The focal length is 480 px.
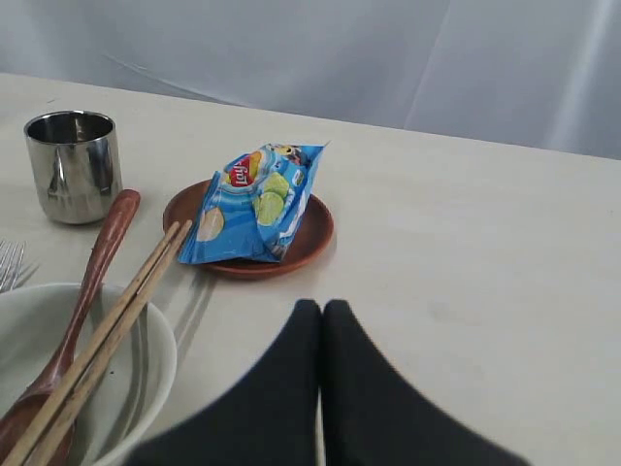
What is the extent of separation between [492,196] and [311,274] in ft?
0.834

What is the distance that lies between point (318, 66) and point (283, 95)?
0.294 ft

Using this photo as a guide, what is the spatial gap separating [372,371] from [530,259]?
0.405 metres

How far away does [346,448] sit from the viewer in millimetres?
60

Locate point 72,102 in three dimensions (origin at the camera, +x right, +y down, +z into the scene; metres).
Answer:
(-0.298, -0.140, 0.606)

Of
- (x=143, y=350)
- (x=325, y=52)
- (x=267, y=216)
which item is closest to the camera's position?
(x=143, y=350)

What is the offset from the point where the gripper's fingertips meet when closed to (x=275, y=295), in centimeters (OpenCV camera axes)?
(-2.8, 2.9, 24.5)

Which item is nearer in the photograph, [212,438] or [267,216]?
[212,438]

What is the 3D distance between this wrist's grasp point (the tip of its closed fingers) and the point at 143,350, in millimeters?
203

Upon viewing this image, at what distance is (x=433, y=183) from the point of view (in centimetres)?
54.5

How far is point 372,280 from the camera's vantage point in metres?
0.395

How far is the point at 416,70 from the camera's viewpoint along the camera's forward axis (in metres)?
0.837

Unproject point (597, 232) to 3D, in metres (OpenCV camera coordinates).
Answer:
(0.293, 0.019, 0.492)

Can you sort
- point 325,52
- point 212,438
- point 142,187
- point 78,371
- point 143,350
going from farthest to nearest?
point 325,52 > point 142,187 > point 143,350 > point 78,371 > point 212,438

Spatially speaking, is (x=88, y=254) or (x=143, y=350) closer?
(x=143, y=350)

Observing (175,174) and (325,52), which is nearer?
(175,174)

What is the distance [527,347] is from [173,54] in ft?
2.612

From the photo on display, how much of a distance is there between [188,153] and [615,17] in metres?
0.661

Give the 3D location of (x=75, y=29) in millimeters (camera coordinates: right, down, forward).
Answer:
(-434, -342, 895)

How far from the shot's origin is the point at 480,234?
0.468 metres

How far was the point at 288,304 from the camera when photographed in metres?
0.360

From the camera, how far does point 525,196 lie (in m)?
0.538

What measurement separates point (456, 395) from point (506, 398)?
0.034m

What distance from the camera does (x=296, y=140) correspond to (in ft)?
1.954

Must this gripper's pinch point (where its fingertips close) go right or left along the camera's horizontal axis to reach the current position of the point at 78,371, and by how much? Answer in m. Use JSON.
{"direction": "left", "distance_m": 0.114}

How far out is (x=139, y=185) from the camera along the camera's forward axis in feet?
1.534

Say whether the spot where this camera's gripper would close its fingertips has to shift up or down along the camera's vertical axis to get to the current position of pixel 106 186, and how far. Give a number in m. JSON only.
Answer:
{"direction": "up", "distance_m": 0.057}
